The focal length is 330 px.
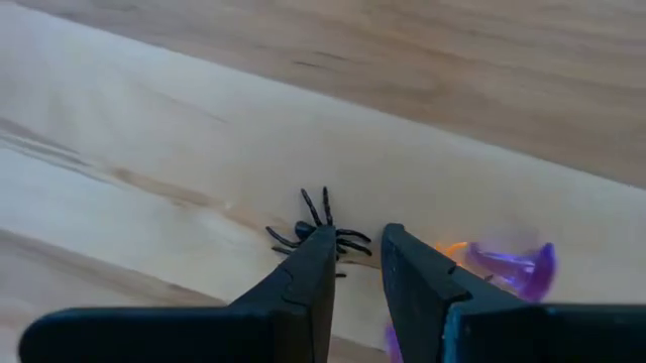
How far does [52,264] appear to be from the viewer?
14.1cm

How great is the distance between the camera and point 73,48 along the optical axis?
0.341 ft

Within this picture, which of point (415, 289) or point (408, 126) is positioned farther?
point (408, 126)

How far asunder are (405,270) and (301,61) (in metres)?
0.07

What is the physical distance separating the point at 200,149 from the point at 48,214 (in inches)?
2.98

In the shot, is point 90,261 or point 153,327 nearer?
point 153,327

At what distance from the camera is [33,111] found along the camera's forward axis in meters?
0.11

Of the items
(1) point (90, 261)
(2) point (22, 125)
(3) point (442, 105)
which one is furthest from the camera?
(1) point (90, 261)

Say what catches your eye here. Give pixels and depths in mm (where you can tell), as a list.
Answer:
- black spider trinket [304,230]
- purple trinket [517,266]: 110 mm

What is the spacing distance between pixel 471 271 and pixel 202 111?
0.10 meters

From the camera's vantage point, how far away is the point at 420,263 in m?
0.07

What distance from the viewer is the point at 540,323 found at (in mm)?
37

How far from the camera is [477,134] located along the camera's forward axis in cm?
9.7

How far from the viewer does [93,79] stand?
0.351 feet

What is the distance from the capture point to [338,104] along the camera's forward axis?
0.325 ft

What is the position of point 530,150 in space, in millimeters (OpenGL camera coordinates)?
(59, 9, -97)

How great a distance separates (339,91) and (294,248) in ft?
0.19

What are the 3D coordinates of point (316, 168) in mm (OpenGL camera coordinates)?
(-4, 4, -108)
